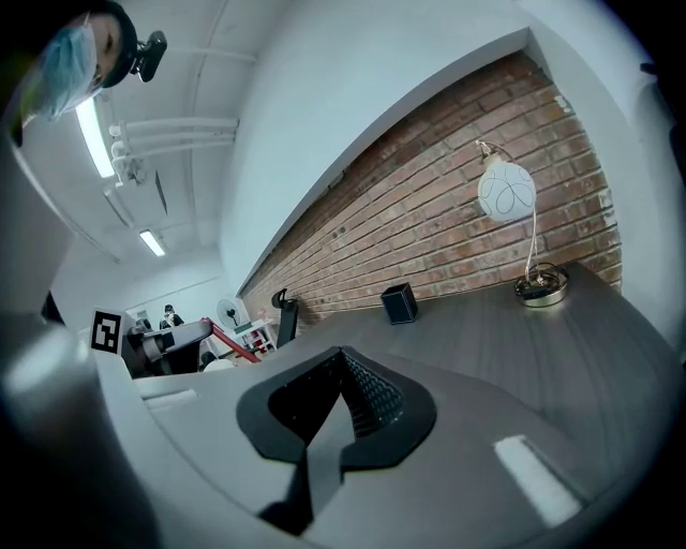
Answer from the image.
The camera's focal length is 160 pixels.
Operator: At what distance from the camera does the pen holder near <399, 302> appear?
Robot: roughly 517 millimetres
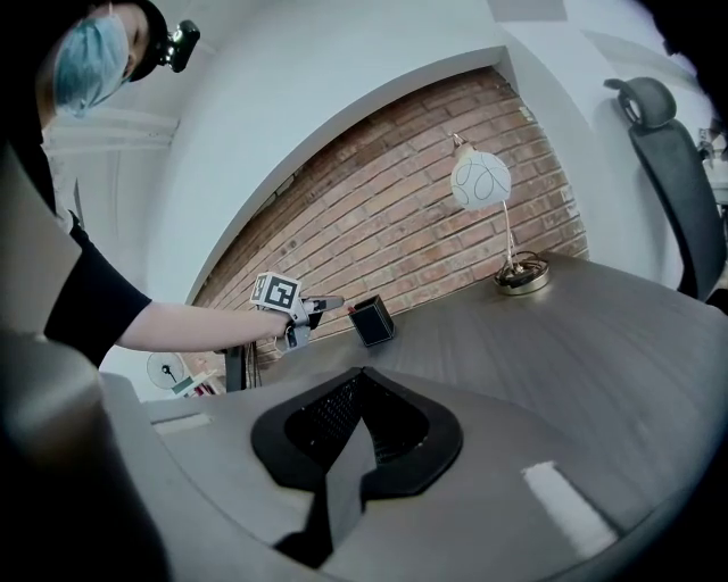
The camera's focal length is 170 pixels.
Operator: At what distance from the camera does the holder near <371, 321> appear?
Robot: roughly 470 millimetres
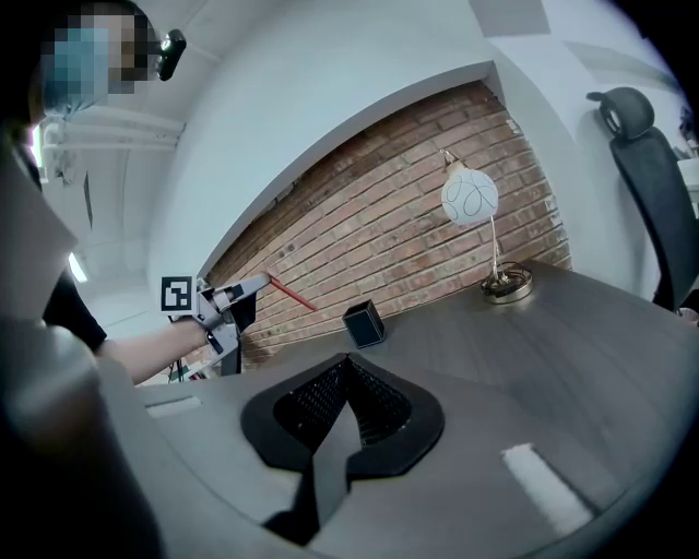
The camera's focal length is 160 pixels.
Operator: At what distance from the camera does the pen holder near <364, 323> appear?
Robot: roughly 473 millimetres
